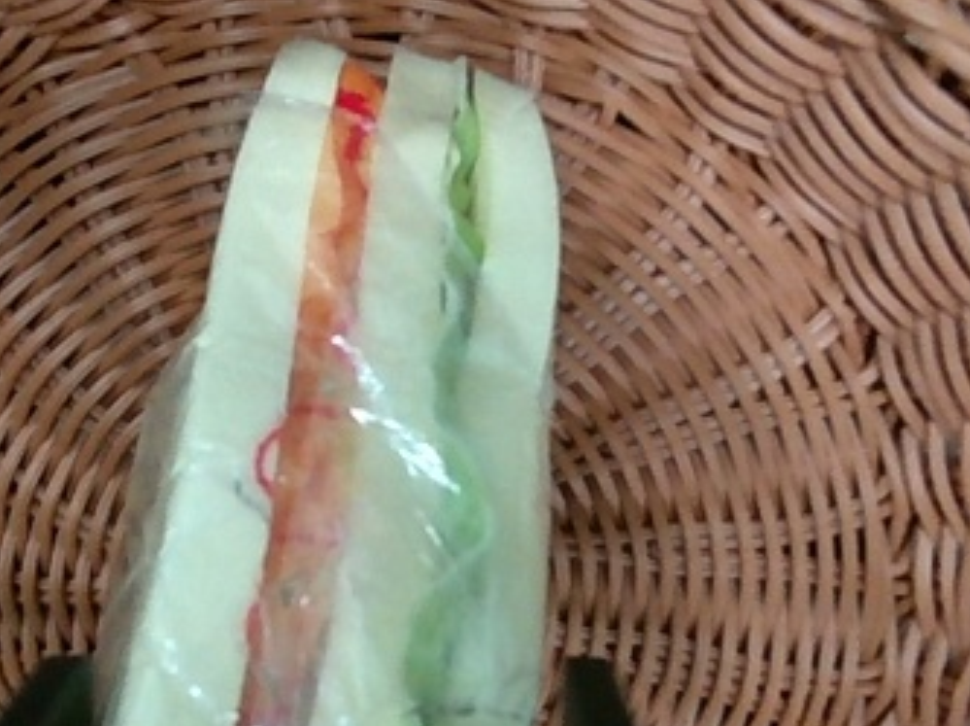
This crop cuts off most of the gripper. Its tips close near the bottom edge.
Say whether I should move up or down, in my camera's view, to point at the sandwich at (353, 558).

up

